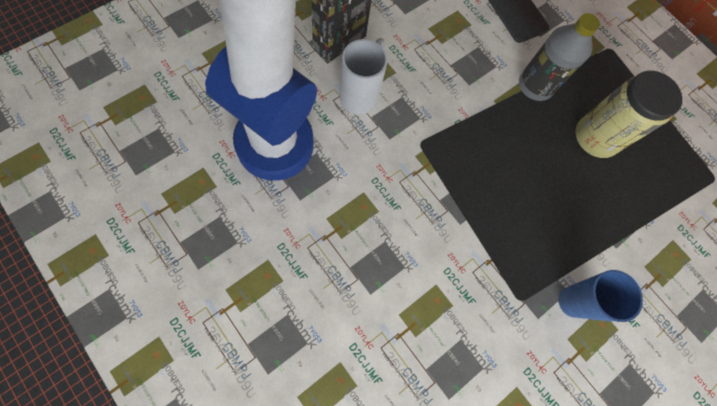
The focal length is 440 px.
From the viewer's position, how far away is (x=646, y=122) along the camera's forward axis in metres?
0.625

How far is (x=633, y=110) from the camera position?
626 millimetres

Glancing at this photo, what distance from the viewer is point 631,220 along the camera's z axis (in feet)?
2.355

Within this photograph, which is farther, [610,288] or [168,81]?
[168,81]

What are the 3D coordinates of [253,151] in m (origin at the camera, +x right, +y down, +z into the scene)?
(-0.158, -0.077, 0.663)

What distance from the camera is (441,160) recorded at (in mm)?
722

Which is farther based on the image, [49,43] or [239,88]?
[49,43]

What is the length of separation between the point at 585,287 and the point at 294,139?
45.3 cm

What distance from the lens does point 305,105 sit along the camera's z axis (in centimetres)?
55.6

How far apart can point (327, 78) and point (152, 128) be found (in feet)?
0.962

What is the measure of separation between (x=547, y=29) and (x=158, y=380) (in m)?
0.853

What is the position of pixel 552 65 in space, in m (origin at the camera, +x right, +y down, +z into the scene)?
(0.300, -0.213, 0.684)

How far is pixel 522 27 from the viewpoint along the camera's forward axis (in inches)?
31.64

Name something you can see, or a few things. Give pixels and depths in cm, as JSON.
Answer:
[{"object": "bottle", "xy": [558, 58], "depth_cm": 66.5}, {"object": "mug", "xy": [363, 63], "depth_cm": 70.5}, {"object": "phone", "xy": [513, 6], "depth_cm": 81.6}, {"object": "cup", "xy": [609, 295], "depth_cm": 62.6}]

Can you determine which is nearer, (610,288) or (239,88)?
(239,88)

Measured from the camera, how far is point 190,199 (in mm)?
670

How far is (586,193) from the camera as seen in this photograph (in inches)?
28.56

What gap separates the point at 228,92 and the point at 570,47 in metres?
0.493
